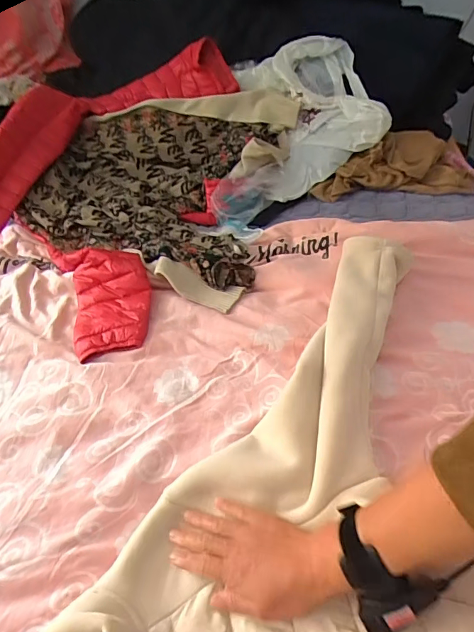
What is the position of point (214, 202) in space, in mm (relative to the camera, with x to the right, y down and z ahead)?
(-47, -236, 931)

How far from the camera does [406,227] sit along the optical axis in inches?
31.34

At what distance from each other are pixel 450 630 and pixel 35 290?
2.509ft

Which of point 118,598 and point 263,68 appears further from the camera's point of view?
point 263,68

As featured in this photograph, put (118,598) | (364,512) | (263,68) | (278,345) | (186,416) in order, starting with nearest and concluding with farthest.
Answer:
(364,512) → (118,598) → (186,416) → (278,345) → (263,68)

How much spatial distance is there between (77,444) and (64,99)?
0.775 m

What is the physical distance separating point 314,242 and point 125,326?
14.85 inches

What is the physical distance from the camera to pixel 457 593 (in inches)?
16.47

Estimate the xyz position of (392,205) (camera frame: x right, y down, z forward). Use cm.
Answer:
(33.8, -24.1, 97.3)

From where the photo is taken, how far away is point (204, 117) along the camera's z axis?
0.970m

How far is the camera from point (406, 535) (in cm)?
36.0

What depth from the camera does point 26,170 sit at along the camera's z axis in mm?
938

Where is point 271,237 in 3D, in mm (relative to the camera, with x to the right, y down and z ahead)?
(67, -153, 868)

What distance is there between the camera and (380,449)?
559 millimetres

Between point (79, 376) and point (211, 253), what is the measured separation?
31.0cm

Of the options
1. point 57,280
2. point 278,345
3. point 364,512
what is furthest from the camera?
point 57,280

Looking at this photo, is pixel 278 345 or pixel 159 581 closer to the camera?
pixel 159 581

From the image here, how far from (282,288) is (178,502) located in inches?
15.44

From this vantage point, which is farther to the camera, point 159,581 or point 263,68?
point 263,68

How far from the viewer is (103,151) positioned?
3.290 feet

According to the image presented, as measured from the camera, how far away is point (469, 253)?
2.540 feet

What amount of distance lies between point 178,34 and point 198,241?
2.148 ft

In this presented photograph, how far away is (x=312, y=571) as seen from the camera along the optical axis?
400 mm
